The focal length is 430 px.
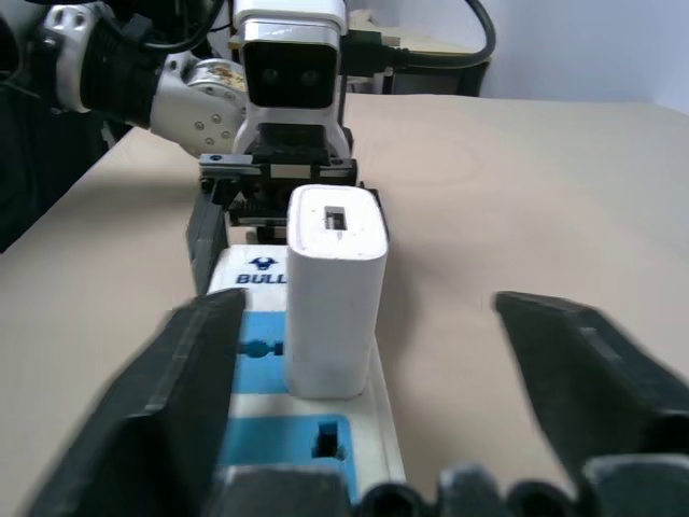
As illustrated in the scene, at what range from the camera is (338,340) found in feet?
0.36

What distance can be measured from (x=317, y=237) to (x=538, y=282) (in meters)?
0.19

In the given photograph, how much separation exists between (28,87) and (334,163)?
190 mm

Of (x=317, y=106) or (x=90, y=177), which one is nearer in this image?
(x=317, y=106)

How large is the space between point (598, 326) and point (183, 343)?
71 millimetres

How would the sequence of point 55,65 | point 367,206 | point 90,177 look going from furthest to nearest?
1. point 90,177
2. point 55,65
3. point 367,206

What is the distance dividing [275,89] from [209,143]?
0.336 feet

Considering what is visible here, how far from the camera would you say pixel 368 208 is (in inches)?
4.77

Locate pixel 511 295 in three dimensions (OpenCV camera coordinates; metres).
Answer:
(0.042, 0.009, 0.104)

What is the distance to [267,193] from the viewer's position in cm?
20.6

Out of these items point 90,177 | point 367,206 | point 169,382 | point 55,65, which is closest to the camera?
point 169,382

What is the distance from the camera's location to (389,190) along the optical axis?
34.9cm

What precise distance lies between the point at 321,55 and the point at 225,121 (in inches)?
4.21

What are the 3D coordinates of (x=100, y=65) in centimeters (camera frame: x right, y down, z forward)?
(-13.6, -11.0, 24.2)

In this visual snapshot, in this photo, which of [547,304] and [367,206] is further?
[367,206]

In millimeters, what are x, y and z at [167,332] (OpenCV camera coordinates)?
(-29, 13, 73)

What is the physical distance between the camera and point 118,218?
0.953 ft

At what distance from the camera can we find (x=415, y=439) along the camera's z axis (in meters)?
0.16

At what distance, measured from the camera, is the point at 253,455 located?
0.10 metres

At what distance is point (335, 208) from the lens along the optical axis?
0.12 m

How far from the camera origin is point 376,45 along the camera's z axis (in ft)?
0.64

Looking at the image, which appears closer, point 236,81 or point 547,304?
point 547,304

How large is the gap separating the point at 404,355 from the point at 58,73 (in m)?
0.24
